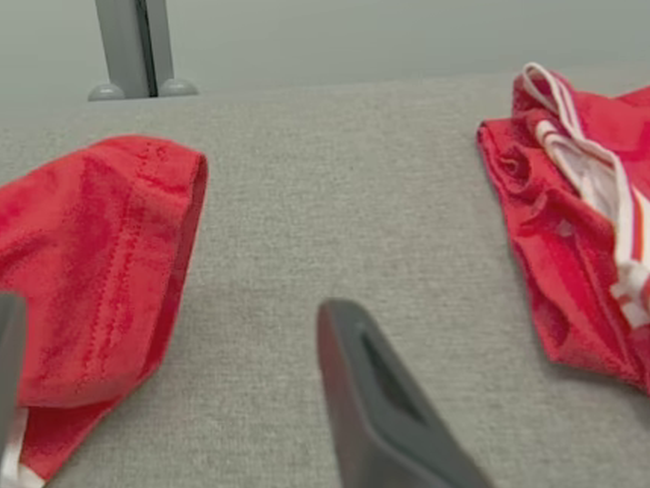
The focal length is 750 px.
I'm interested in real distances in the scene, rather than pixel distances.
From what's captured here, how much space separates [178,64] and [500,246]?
1.621ft

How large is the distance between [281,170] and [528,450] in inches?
6.70

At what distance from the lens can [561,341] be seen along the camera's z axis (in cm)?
24.3

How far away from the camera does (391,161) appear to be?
1.145 feet

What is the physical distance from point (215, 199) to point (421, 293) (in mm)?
100

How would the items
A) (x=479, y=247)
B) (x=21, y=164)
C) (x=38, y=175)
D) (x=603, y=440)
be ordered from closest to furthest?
(x=38, y=175) < (x=603, y=440) < (x=479, y=247) < (x=21, y=164)

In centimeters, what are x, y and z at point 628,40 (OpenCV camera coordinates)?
(26.2, -18.1, 72.5)

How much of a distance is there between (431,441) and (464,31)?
669 millimetres

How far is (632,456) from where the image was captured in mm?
222

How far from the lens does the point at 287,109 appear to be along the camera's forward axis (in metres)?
0.410

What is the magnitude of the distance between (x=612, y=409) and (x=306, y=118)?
219 millimetres

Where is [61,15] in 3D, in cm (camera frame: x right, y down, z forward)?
(-24.5, -21.5, 66.5)

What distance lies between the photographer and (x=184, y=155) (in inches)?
8.29

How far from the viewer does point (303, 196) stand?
0.322m

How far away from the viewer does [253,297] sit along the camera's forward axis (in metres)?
0.266

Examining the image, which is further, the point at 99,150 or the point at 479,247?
the point at 479,247

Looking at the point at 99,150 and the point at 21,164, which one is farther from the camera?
the point at 21,164

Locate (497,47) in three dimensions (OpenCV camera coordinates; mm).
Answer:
(150, -178, 721)

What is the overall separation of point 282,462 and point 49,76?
23.35 inches

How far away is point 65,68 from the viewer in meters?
0.693

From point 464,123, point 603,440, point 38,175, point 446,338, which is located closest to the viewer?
point 38,175

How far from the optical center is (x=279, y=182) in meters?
0.334

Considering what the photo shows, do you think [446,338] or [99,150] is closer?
[99,150]
